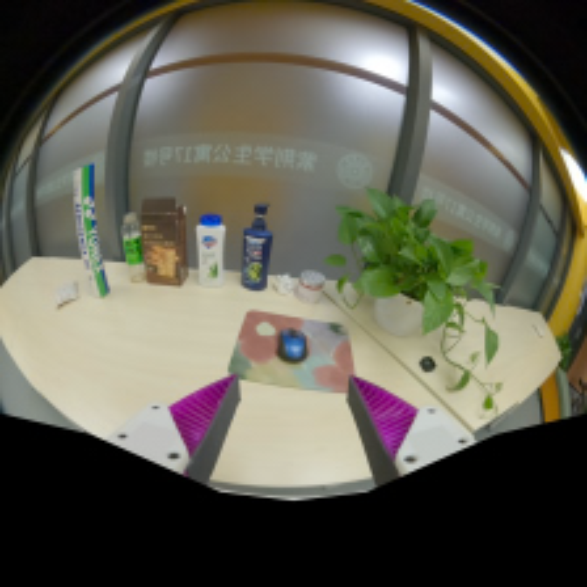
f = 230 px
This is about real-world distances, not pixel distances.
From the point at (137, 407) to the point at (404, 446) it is 16.4 inches.
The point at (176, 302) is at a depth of 21.5 inches.
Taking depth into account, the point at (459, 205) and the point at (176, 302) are 42.2 inches apart.
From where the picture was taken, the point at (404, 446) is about 2.7 inches away.
